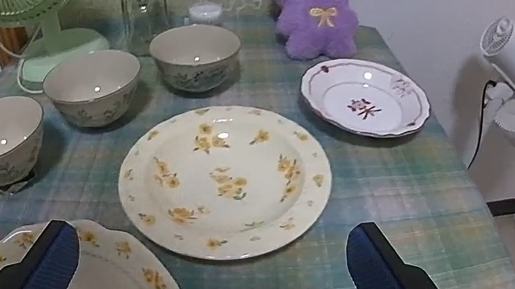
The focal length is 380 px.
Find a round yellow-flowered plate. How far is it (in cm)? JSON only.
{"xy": [224, 179], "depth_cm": 39.5}
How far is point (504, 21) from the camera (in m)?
0.555
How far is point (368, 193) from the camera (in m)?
0.376
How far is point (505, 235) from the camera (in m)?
1.056
